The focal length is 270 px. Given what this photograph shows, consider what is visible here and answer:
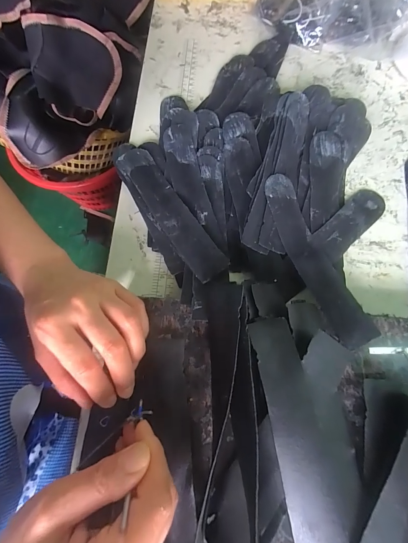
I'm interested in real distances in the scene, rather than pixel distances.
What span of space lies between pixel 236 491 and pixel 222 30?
1.782 feet

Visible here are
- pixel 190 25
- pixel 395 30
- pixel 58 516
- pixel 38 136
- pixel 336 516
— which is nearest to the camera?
pixel 58 516

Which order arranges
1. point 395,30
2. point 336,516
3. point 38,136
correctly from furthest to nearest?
1. point 38,136
2. point 395,30
3. point 336,516

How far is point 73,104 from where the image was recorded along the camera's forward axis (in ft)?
2.079

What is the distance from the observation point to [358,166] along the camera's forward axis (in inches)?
12.14

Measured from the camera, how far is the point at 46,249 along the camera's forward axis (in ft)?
0.900

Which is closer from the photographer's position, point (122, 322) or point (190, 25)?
point (122, 322)

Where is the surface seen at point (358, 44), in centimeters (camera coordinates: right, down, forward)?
(21.3, -31.5, 33.7)

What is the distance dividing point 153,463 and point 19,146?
2.484 ft

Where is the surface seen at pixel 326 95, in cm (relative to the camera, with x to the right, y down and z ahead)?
(15.3, -22.2, 31.3)

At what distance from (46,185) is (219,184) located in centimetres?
79.0

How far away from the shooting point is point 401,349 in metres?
0.248

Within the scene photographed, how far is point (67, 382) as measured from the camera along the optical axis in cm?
23.6

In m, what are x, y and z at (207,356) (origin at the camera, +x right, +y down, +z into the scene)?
(0.003, 0.074, 0.255)

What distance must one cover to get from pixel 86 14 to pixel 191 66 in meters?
0.443

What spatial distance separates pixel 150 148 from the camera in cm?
31.8

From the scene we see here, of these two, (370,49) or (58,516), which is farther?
(370,49)

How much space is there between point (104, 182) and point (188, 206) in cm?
74.0

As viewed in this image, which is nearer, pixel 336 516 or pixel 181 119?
pixel 336 516

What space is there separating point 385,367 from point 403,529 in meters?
0.105

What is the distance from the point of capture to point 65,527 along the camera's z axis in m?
0.174

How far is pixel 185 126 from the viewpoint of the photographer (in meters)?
0.317

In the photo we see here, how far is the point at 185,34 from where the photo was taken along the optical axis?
0.364 meters
